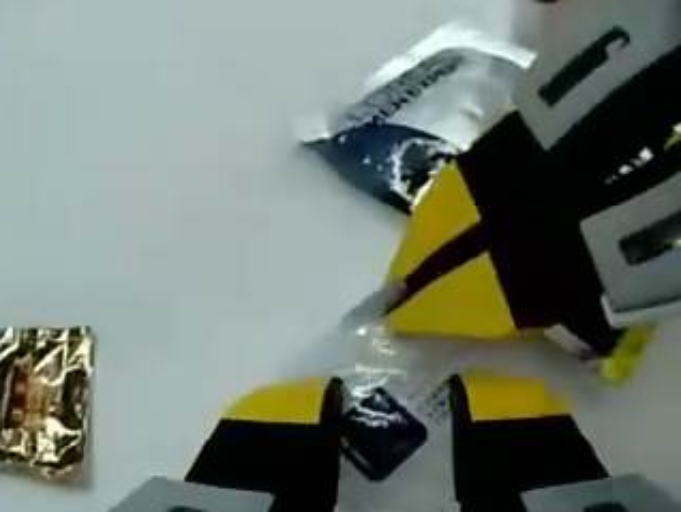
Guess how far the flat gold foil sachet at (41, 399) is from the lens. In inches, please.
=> Approximately 5.6 in
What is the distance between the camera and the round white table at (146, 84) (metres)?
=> Approximately 0.233 m
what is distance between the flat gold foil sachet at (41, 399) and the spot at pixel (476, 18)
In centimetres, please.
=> Approximately 28.3 cm
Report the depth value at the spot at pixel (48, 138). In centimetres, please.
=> Approximately 22.6 cm
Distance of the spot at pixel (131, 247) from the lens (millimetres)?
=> Approximately 175 mm
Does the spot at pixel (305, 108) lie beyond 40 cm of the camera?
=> No
